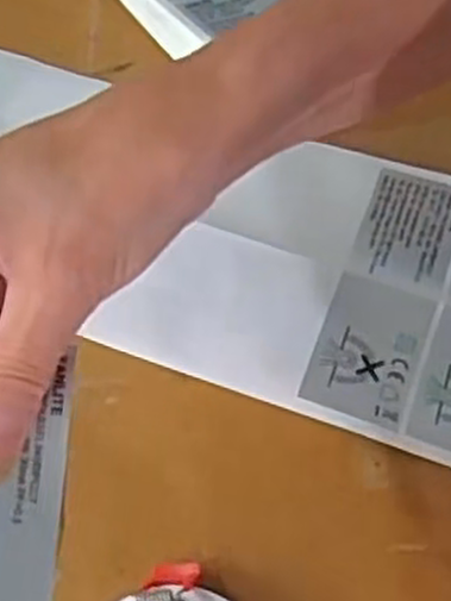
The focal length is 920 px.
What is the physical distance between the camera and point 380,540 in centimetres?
34.6

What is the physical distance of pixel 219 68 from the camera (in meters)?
0.246

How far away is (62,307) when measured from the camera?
0.767 feet

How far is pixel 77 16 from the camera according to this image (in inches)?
18.40

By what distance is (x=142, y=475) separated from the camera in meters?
0.361

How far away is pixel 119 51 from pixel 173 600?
26.6 cm

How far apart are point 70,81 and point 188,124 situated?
0.223m

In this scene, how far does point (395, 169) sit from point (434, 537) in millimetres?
159

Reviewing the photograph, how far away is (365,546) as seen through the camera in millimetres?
346

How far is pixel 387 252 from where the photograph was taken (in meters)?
0.398

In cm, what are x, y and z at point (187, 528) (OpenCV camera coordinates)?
(-1.5, 8.6, 35.1)

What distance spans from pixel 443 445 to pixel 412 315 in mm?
55

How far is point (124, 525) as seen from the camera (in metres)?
0.354

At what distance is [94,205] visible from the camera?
23.1 centimetres

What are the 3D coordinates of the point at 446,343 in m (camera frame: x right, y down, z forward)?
(0.088, 0.017, 0.377)

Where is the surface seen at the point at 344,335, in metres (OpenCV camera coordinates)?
(0.047, 0.014, 0.376)
